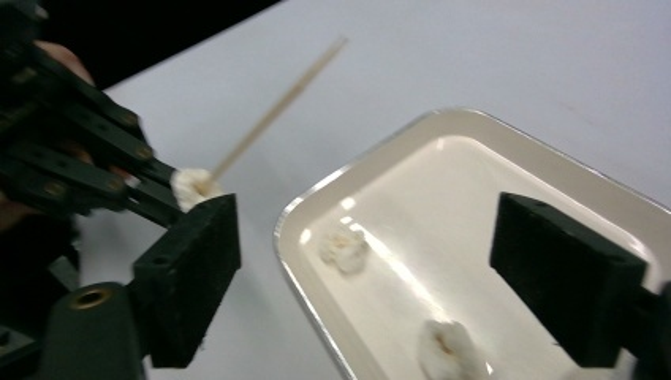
the spot at pixel 100,225 vs the spot at pixel 383,319 farther - The spot at pixel 100,225
the spot at pixel 386,355 vs the spot at pixel 439,111 farther - The spot at pixel 439,111
the spot at pixel 265,113 vs the spot at pixel 472,121 farther - The spot at pixel 265,113
depth reading for the spot at pixel 26,59 - 5.9 inches
3D distance between the spot at pixel 265,113 and the spot at pixel 439,111 - 6.1 inches
